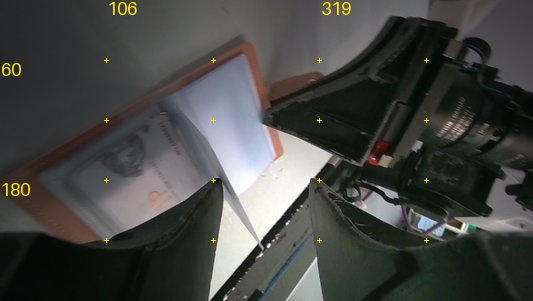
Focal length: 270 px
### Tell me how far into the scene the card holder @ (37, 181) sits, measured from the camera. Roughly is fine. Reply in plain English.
That's 0.13 m.

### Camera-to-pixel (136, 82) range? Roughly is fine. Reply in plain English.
Depth: 0.15 m.

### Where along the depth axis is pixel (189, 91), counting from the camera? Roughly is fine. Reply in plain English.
0.16 m, roughly.

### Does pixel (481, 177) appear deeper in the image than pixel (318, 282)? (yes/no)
No.

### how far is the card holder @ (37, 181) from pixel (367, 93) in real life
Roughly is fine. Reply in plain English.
Best guess: 0.20 m.

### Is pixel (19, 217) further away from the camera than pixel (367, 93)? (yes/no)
No.

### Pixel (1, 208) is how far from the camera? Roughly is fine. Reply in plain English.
It's about 0.12 m away.

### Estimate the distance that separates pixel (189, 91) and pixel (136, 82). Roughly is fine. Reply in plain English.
Close to 0.03 m.

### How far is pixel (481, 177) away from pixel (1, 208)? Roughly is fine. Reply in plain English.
Looks like 0.40 m.

